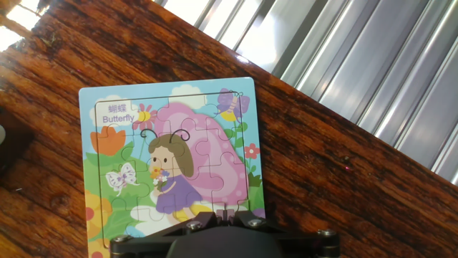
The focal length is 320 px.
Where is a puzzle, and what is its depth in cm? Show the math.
Location: (170, 136)
Endpoints: (84, 172), (259, 161)
Size in pixels = sqrt((259 - 84)^2 + (172 - 161)^2) = 175 px
Actual size ≈ 14.7 cm
Depth = focal length * actual size / size in pixels = 320 * 14.7 / 175 = 26.9 cm
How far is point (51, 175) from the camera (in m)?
0.274
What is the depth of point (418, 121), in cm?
29.0
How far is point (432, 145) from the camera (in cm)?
28.9
